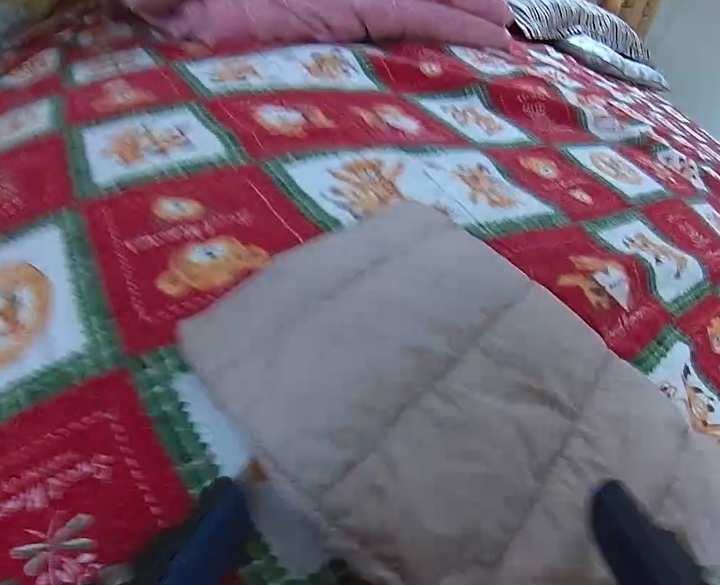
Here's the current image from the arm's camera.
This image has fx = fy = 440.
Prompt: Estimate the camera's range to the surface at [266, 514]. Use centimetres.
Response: Somewhere near 11.0 cm.

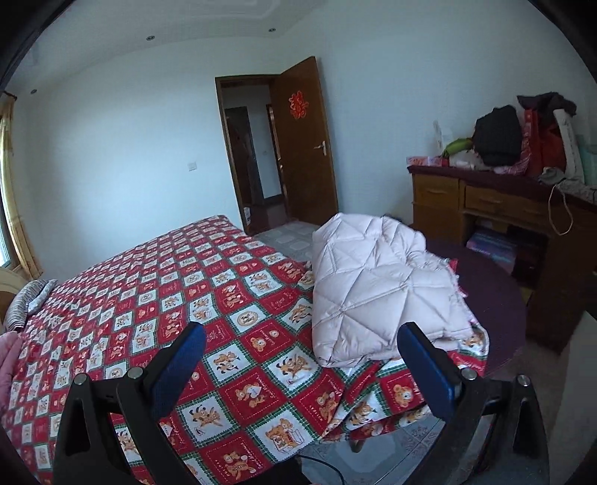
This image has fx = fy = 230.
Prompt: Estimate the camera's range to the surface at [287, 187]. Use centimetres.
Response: Somewhere near 315.2 cm.

